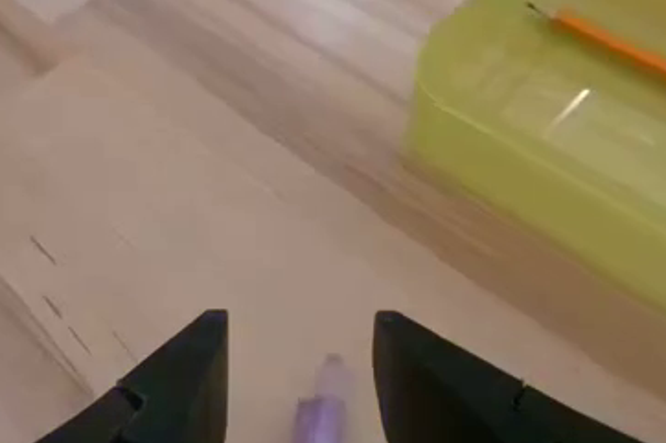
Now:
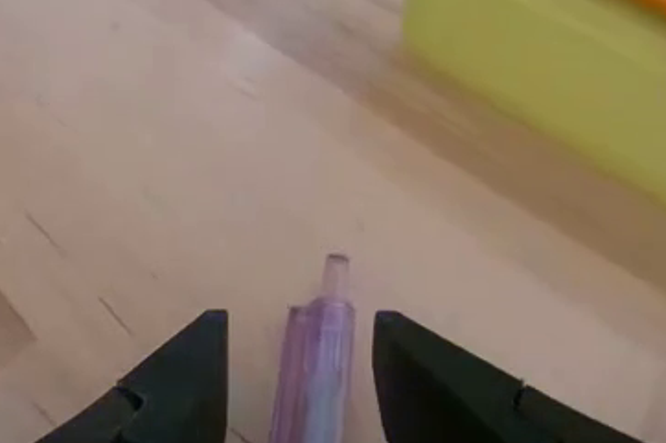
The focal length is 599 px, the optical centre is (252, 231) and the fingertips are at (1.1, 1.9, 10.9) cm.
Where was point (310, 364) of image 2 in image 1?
out of view
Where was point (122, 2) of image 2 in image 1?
[173, 126]
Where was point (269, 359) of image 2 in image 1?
out of view
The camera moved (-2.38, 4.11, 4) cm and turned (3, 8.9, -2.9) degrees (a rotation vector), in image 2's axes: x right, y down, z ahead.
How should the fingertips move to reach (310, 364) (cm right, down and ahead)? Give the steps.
Same point in image 1: out of view, so can't triangulate
Estimated depth: about 12.1 cm
Right of the camera = (x - centre x) * depth / focal length = (310 - 252) * 12.1 / 599 = 1.2 cm
Down from the camera = (y - centre y) * depth / focal length = (364 - 231) * 12.1 / 599 = 2.7 cm
From the fingertips = (right, down, depth) - fingertips = (1.2, 2.7, 12.1) - (1.1, 1.9, 10.9) = (0.1, 0.8, 1.2) cm
Between the fingers? maybe
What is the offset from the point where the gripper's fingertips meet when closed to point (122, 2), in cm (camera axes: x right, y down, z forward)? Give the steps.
Same point in image 1: (173, 126)
Lens distortion: small
With the camera's turn undone = (173, 126) rotated by (-3, -8.9, 2.9) degrees = (81, 149)
Disparity in y = 149 - 2 = 147 px
Pixels from centre = 149 - 231 = -82 px
Depth = (focal length * move down - pixels from centre * move ahead) / disparity = (599 * 4.11 - (-82) * 4) / 147 = (2461.89 - (-328)) / 147 = 2789.89 / 147 = 19.0 cm
Right of the camera = (x - centre x) * depth / focal length = (122 - 252) * 19.0 / 599 = -4.1 cm
Down from the camera = (y - centre y) * depth / focal length = (2 - 231) * 19.0 / 599 = -7.3 cm
From the fingertips = (right, down, depth) - fingertips = (-4.1, -7.3, 19.0) - (1.1, 1.9, 10.9) = (-5.2, -9.2, 8.1) cm
Between the fingers? no
